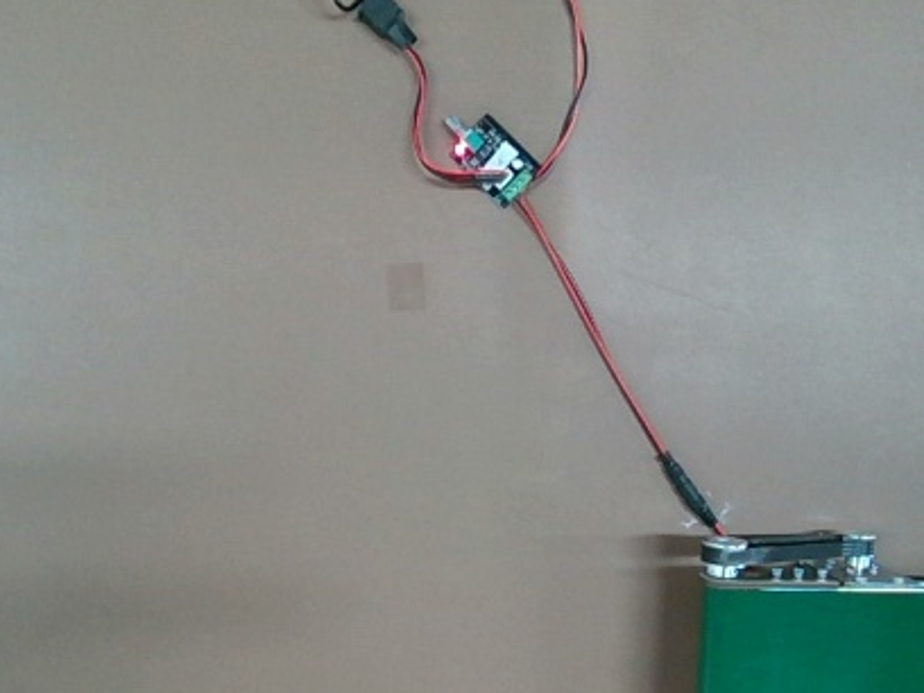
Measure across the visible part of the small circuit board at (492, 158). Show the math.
Real size: about 6.4 cm
Endpoints: (453, 119), (525, 191)
Size in the image = sqrt((525 - 453)^2 + (191 - 119)^2) = 102 px
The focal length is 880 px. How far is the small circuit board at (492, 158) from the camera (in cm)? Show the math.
Distance from the camera = focal length * real size / size in the image = 880 * 6.4 / 102 = 55.2 cm
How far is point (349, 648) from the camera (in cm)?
58.9
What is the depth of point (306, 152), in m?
0.55
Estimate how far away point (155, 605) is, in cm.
57.8
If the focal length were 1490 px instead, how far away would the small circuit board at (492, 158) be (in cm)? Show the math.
Distance from the camera = focal length * real size / size in the image = 1490 * 6.4 / 102 = 93.5 cm
